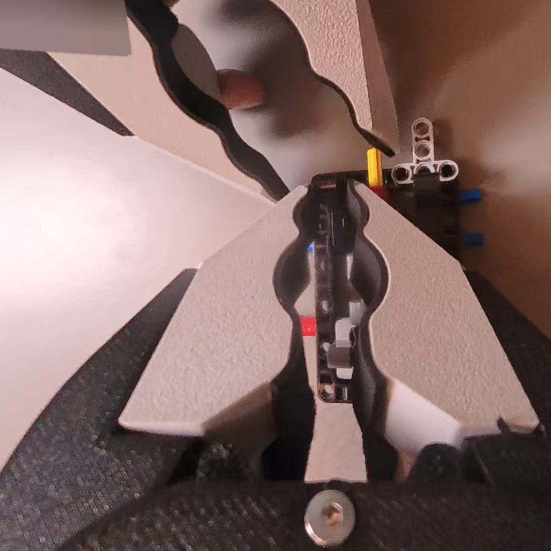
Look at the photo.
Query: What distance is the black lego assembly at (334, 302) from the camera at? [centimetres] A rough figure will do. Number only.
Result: 16
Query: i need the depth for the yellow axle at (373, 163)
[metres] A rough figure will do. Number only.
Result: 0.14
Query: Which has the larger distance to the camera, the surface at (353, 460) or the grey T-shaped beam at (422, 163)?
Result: surface at (353, 460)
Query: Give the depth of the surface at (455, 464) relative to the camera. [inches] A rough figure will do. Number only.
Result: 2
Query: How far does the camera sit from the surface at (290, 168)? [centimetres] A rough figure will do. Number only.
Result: 17
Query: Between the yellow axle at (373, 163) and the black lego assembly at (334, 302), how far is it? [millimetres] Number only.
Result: 54
